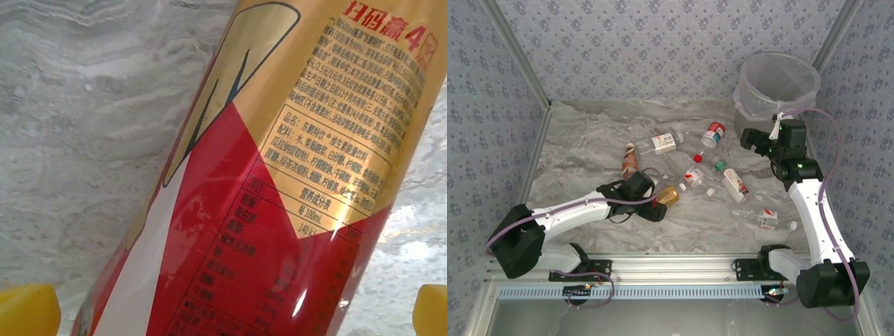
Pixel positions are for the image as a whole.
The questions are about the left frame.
What is the fingertip distance to the red-gold bottle at (x=299, y=179)?
3.8 centimetres
